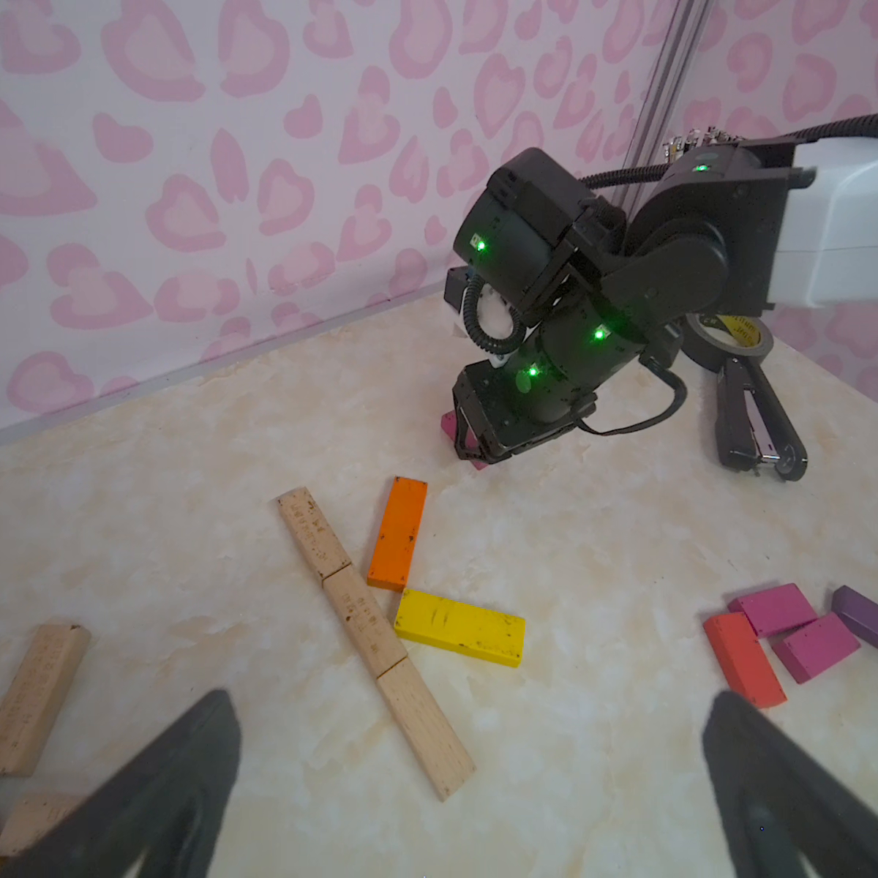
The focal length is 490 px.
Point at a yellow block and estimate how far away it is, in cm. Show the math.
Location: (478, 632)
Edges: (397, 611), (523, 644)
Apparent size = sqrt((523 - 397)**2 + (644 - 611)**2) = 130 px
Actual size ~ 9.0 cm
Depth = focal length * actual size / apparent size = 490 * 9.0 / 130 = 33.9 cm
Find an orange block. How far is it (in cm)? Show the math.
Location: (395, 546)
Edges: (384, 588), (411, 479)
Apparent size = sqrt((411 - 384)**2 + (588 - 479)**2) = 112 px
Actual size ~ 8.7 cm
Depth = focal length * actual size / apparent size = 490 * 8.7 / 112 = 38.1 cm
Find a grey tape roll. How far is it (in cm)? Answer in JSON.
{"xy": [717, 336], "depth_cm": 58.8}
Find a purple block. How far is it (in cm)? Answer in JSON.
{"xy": [873, 623], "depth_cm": 38.8}
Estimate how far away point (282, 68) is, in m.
0.404
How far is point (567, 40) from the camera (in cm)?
55.7
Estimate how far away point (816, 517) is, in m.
0.468
